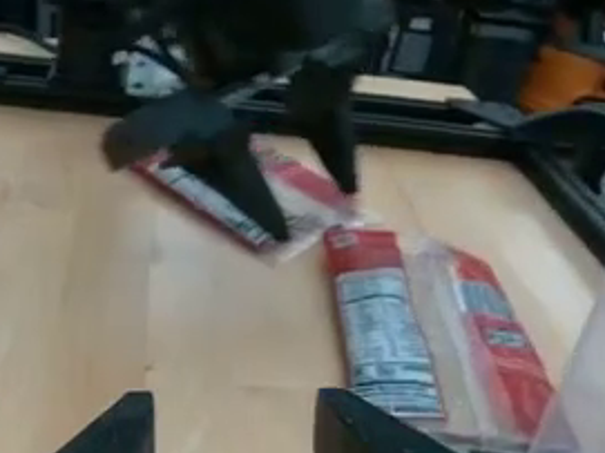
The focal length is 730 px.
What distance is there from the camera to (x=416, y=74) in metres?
2.853

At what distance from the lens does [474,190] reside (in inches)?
23.22

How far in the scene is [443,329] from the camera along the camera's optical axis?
38.4cm

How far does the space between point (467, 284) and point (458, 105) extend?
0.300 metres

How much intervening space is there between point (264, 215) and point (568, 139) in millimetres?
349

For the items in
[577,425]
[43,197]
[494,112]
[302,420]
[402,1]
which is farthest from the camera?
[402,1]

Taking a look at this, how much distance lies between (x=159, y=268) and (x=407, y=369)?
0.147 meters

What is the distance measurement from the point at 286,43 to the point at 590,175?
0.391 meters

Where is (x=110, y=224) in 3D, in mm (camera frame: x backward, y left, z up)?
(-435, 118, 2)

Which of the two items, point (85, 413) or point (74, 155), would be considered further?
point (74, 155)

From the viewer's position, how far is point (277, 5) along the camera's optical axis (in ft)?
1.132

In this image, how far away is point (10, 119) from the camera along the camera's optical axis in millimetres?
537

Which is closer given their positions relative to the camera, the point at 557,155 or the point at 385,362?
the point at 385,362

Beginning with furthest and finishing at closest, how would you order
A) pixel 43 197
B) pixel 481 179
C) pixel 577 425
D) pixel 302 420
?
pixel 481 179 > pixel 43 197 > pixel 302 420 > pixel 577 425

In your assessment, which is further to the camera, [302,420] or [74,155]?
[74,155]

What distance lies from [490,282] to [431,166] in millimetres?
197

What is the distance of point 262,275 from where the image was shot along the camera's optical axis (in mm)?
423

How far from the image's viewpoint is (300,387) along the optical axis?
0.345 meters

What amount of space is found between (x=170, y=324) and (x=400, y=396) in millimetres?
117

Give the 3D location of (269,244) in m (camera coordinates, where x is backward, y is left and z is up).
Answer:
(-0.455, 0.022, -0.012)

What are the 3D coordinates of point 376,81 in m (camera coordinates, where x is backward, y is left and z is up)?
(-0.776, -0.069, 0.145)

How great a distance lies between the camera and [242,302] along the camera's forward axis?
1.294 feet

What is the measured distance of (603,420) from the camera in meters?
0.268
